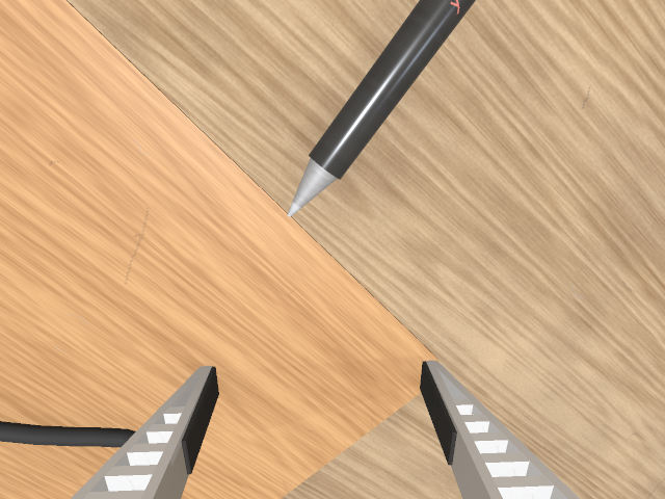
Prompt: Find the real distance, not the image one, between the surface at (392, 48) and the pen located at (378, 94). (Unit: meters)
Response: 0.011 meters

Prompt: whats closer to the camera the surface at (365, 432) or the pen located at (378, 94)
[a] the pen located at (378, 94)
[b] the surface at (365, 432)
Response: a

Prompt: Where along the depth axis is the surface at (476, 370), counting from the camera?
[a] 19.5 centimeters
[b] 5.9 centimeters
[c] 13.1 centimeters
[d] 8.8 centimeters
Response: c

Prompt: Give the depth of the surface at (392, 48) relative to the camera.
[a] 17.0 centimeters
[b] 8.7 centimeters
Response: b

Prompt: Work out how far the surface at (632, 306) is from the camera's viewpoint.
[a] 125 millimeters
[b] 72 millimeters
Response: a

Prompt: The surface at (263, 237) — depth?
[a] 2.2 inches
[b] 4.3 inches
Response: b

